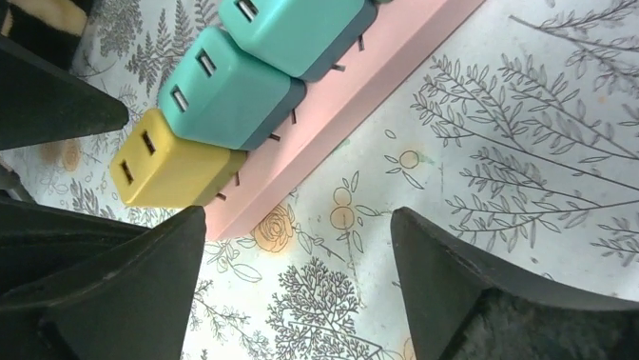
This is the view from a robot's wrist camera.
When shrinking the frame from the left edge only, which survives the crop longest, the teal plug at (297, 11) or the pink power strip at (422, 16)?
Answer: The pink power strip.
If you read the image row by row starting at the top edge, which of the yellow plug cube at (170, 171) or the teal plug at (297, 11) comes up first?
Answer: The teal plug.
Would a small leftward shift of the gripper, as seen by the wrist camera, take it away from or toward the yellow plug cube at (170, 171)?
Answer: Toward.
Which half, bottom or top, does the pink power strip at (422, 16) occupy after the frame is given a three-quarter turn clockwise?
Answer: Top.
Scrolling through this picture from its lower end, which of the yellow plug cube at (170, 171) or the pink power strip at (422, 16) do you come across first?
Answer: The yellow plug cube.
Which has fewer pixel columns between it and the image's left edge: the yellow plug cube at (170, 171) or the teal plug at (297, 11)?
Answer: The yellow plug cube.
